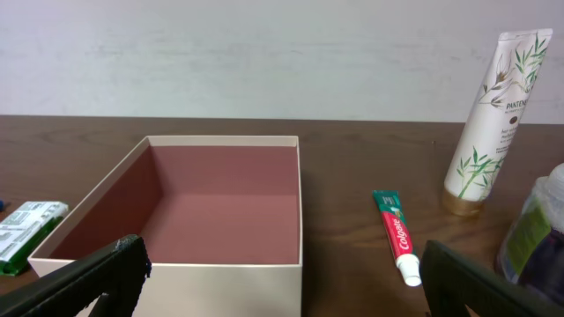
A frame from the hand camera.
How far does the upright lotion tube extend at its longest, in inches? Tell me briefly.
Somewhere around 8.2 inches.
need width of the upright lotion tube
Measure in inches. Tell me briefly.
It's about 2.0 inches across.
I want to know how far the upright lotion tube located at (x=493, y=123) is from the toothpaste located at (x=396, y=233). Measure in inches. Tell me briefly.
Approximately 6.0 inches.
